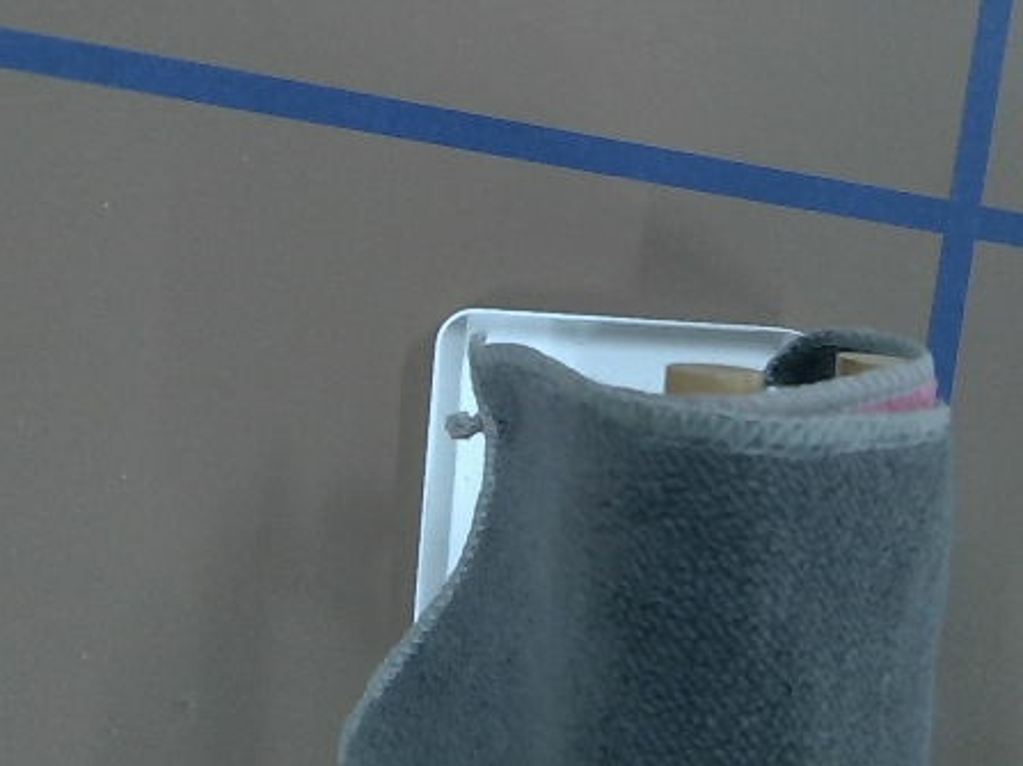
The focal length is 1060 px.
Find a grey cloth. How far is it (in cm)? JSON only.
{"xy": [687, 609], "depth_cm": 15.7}
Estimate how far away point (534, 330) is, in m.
0.284
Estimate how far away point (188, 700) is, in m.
0.271
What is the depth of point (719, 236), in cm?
29.6
